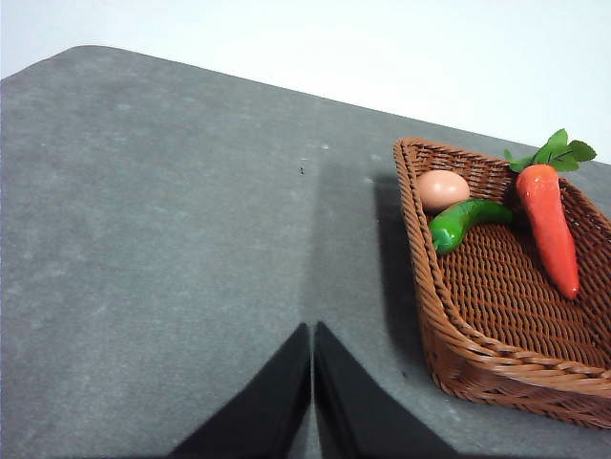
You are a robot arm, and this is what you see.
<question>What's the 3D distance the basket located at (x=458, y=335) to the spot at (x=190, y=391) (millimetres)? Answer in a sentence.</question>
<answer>A straight line from the basket located at (x=458, y=335) to the spot at (x=190, y=391) would be 142 millimetres long.</answer>
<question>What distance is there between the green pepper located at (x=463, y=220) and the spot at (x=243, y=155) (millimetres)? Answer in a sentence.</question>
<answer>The green pepper located at (x=463, y=220) and the spot at (x=243, y=155) sit about 238 millimetres from each other.</answer>
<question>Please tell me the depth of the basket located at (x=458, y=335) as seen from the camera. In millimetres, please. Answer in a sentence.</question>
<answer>The image puts the basket located at (x=458, y=335) at a depth of 219 millimetres.</answer>
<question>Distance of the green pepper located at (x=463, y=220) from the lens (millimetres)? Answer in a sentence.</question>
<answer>From the lens, the green pepper located at (x=463, y=220) is about 376 millimetres away.</answer>
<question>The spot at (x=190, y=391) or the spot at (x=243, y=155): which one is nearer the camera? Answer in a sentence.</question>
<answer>Looking at the spot at (x=190, y=391) and the spot at (x=243, y=155), the camera sits closer to the spot at (x=190, y=391).</answer>
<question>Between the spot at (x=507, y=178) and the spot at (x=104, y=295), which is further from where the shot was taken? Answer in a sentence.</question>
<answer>Between the spot at (x=104, y=295) and the spot at (x=507, y=178), the more distant from the lens is the spot at (x=507, y=178).</answer>
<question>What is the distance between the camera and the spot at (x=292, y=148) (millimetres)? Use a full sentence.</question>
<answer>The camera's distance to the spot at (x=292, y=148) comes out to 515 millimetres.</answer>
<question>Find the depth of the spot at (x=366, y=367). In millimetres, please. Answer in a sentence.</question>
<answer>In this image, the depth of the spot at (x=366, y=367) is roughly 271 millimetres.</answer>
